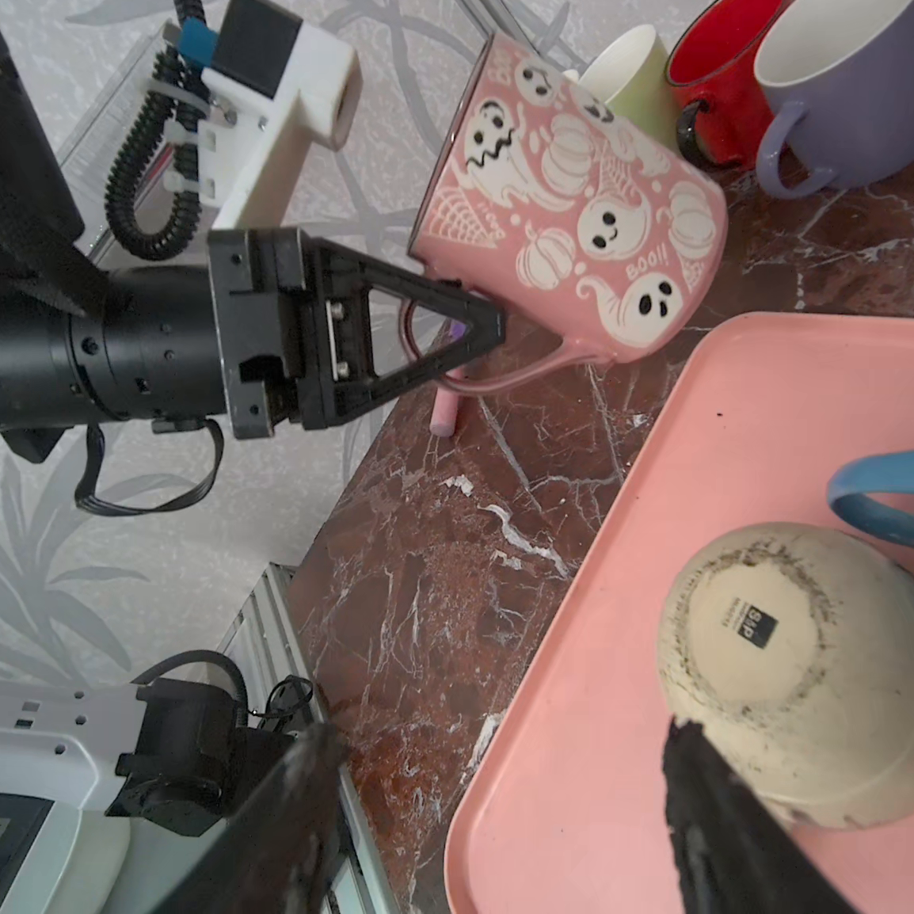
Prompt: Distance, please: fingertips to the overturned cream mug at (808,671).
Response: around 0.127m

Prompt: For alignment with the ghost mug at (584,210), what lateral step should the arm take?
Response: 0.037m to the right

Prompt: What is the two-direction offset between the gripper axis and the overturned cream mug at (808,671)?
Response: 0.102m to the right / 0.050m down

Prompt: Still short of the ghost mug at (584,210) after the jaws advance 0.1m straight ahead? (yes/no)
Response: yes

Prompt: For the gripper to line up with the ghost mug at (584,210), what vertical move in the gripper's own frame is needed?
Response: 0.070m up

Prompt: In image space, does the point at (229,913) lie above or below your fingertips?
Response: below

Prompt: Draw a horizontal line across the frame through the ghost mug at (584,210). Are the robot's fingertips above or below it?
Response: below

